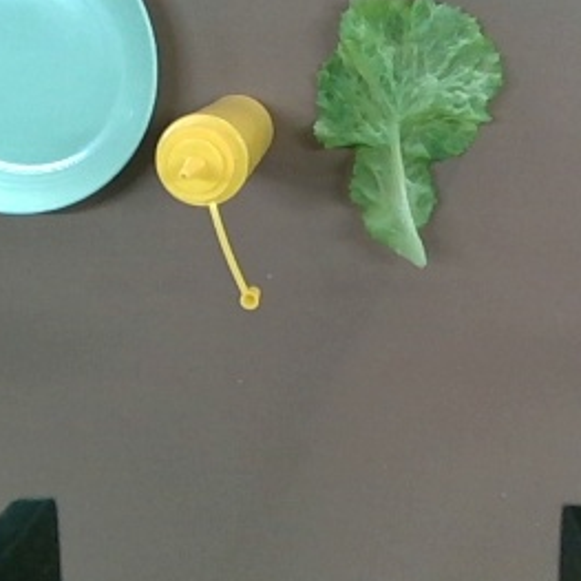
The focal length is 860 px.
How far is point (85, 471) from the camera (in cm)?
63.6
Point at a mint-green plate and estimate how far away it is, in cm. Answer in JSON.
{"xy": [3, 54], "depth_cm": 56.2}
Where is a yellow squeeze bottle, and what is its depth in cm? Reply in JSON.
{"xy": [208, 149], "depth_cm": 42.6}
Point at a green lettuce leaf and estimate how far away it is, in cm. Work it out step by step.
Location: (409, 78)
Endpoints: (355, 204), (444, 4)
Size in the image = sqrt((444 - 355)**2 + (204 - 4)**2) = 219 px
Real size ~ 14.1 cm
Distance from the camera = focal length * real size / size in the image = 860 * 14.1 / 219 = 55.4 cm
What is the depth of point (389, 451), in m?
0.626
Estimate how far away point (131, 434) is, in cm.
62.8
